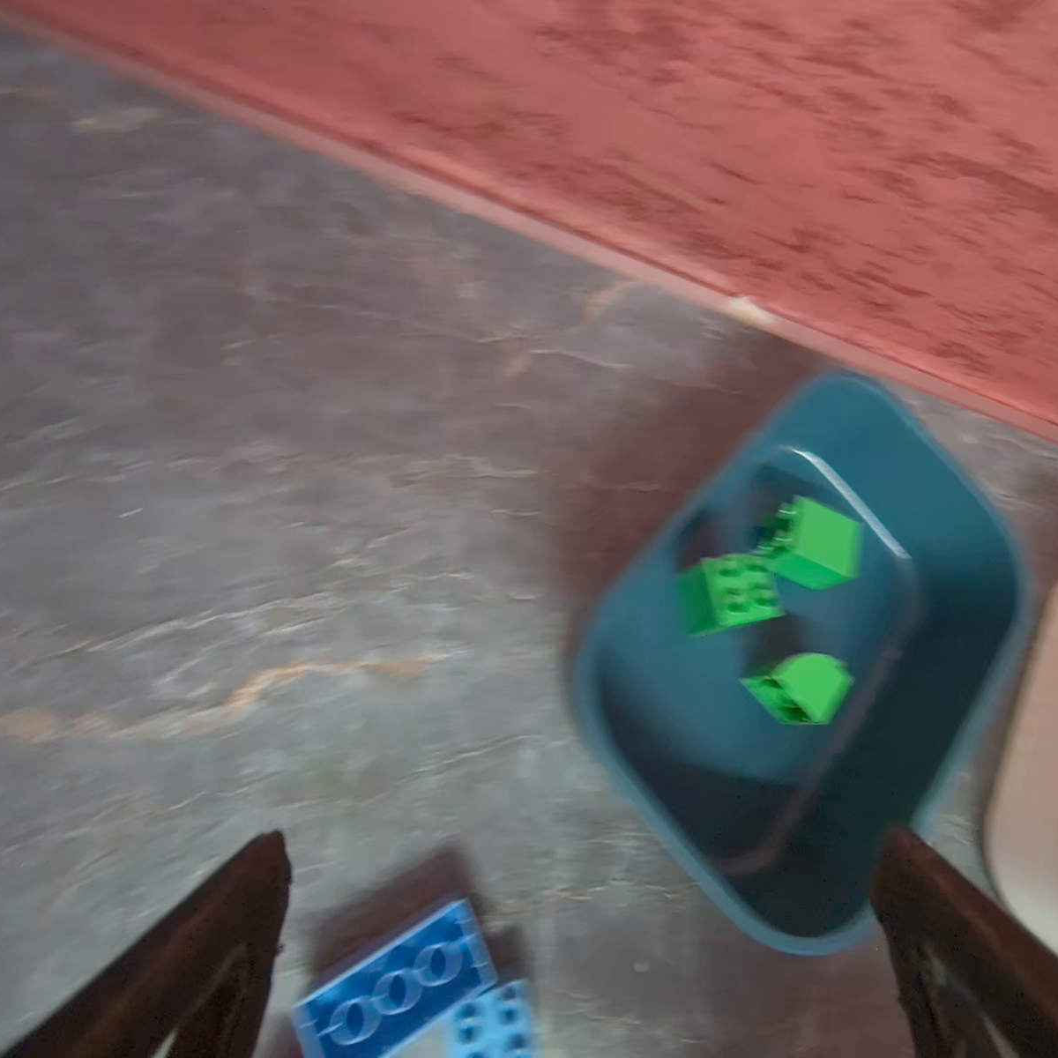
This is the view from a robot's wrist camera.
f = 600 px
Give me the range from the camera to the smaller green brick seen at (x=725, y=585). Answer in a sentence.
It's 28.8 cm away.
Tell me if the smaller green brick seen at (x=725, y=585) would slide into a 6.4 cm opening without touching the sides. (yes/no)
Yes.
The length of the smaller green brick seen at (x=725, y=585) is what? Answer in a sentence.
I'd say 4.7 cm.
